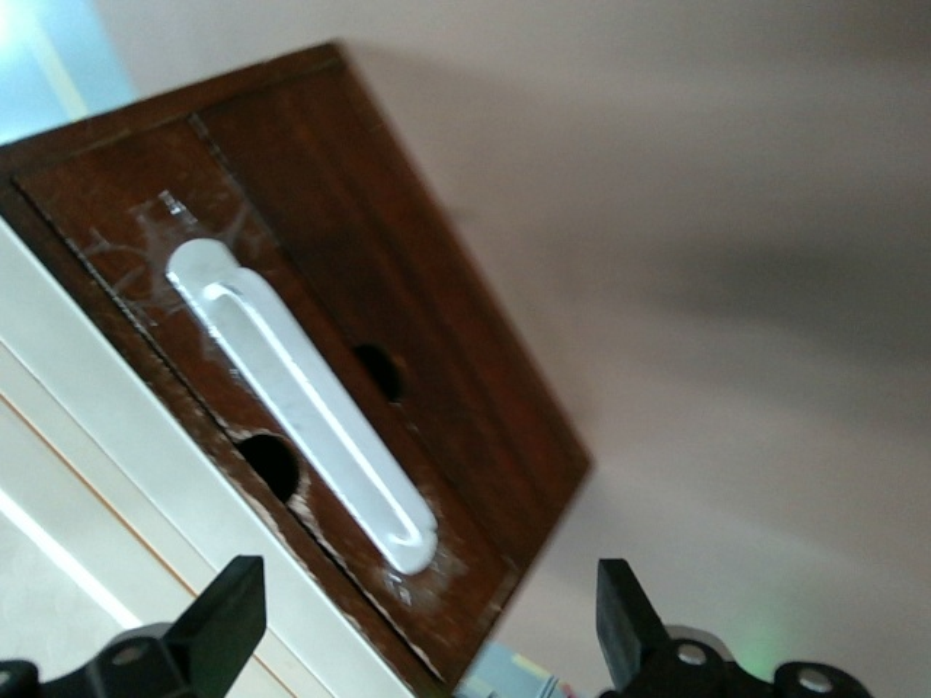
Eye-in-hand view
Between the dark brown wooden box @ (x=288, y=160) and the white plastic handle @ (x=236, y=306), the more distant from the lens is the dark brown wooden box.
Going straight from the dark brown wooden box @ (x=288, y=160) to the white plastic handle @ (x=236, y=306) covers 4 inches.
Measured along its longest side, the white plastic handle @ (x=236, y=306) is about 8 inches.
